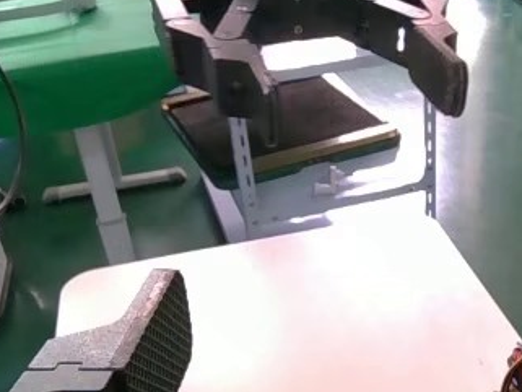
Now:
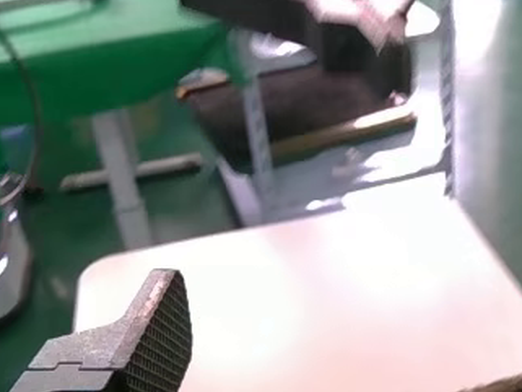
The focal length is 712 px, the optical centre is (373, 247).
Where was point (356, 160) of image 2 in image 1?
[339, 176]
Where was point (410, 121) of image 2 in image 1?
[393, 137]
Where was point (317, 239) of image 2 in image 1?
[301, 254]
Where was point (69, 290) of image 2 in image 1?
[49, 303]
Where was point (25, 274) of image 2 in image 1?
[4, 286]
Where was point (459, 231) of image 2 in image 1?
[441, 248]
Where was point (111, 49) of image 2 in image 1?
[96, 63]
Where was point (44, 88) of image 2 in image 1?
[28, 101]
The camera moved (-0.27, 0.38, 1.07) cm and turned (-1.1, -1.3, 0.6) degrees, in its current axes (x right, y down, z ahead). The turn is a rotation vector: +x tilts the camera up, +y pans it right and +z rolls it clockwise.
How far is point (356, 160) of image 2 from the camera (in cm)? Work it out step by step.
In image 1: (339, 176)
Lens distortion: small
Corrected for the turn = (339, 176) rotated by (1.1, 1.3, -0.6) degrees = (354, 163)
Disparity in y = 163 − 160 = 3 px, too small to triangulate
Depth ≈ 182.7 cm
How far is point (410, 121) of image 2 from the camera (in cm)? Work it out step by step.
In image 1: (393, 137)
Lens distortion: small
Corrected for the turn = (393, 137) rotated by (1.1, 1.3, -0.6) degrees = (408, 123)
Disparity in x = 408 − 410 = -2 px, too small to triangulate
Depth ≈ 179.1 cm
